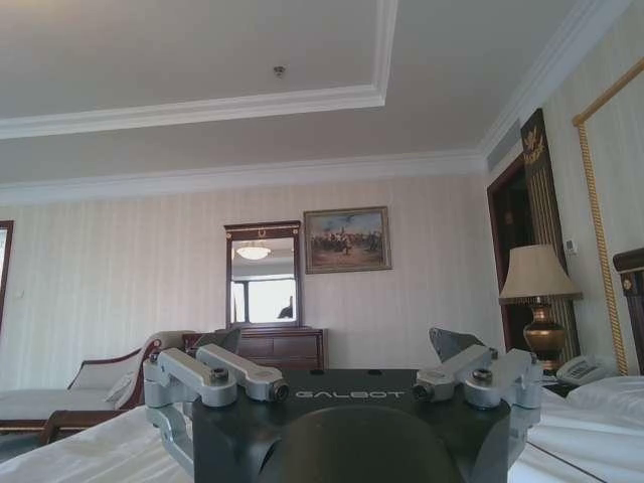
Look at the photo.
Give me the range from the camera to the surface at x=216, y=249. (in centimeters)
Approx. 373.5cm
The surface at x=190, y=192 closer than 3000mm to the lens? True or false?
False
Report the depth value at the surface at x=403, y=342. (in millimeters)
Approx. 3417mm
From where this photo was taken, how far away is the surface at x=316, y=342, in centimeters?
Approx. 304.9cm
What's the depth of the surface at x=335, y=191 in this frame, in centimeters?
Approx. 373.3cm
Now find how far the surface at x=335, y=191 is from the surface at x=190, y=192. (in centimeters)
Approx. 142.1cm
